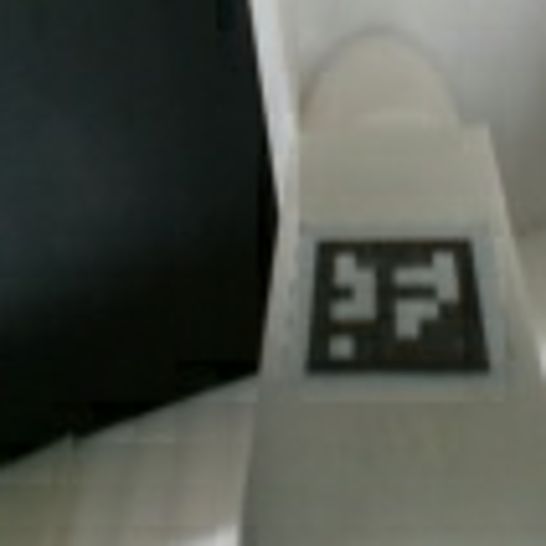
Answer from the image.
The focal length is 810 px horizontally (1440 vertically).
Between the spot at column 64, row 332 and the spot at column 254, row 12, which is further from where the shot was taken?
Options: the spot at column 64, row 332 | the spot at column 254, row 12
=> the spot at column 64, row 332
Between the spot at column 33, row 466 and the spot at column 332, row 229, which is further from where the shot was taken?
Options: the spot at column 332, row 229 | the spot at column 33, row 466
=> the spot at column 33, row 466
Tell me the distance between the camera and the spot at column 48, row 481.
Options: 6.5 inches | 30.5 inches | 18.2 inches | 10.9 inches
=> 6.5 inches
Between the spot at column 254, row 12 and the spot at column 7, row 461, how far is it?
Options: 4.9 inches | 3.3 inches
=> 3.3 inches
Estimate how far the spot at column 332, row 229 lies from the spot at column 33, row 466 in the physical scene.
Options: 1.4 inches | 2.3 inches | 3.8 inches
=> 3.8 inches
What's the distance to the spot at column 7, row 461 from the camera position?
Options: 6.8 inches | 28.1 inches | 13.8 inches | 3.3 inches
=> 6.8 inches
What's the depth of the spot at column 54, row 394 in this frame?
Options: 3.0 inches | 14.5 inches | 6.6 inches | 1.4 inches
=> 6.6 inches
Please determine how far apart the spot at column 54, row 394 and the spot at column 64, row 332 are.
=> 0.3 inches
